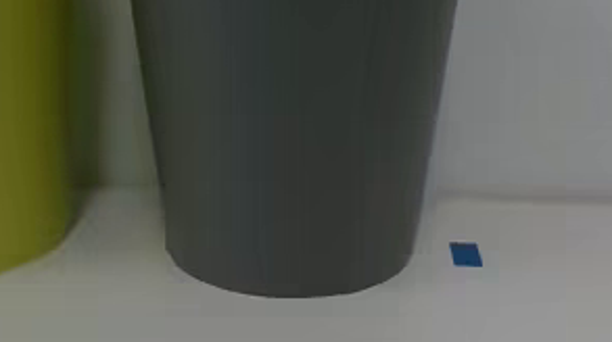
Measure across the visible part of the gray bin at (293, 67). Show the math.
Real size ≈ 16.2 cm
Opposite edges: (143, 69), (439, 89)
Size in the image = √((439 - 143)² + (89 - 69)²) = 297 px
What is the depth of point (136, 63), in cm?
57.3
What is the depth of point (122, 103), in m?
0.58
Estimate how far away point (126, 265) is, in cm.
49.4
